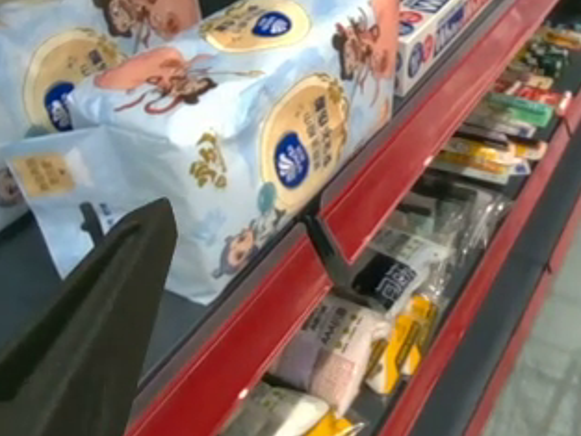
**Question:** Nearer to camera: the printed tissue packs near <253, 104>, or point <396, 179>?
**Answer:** the printed tissue packs near <253, 104>

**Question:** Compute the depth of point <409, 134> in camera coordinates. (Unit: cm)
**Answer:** 43.6 cm

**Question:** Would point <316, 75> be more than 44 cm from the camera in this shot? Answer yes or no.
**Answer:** no

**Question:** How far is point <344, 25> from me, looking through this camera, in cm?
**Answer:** 33.2 cm

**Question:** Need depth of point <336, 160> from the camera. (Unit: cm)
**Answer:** 36.5 cm

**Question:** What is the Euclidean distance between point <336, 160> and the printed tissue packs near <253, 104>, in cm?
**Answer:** 9.2 cm

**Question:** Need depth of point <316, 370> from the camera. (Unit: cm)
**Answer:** 70.8 cm

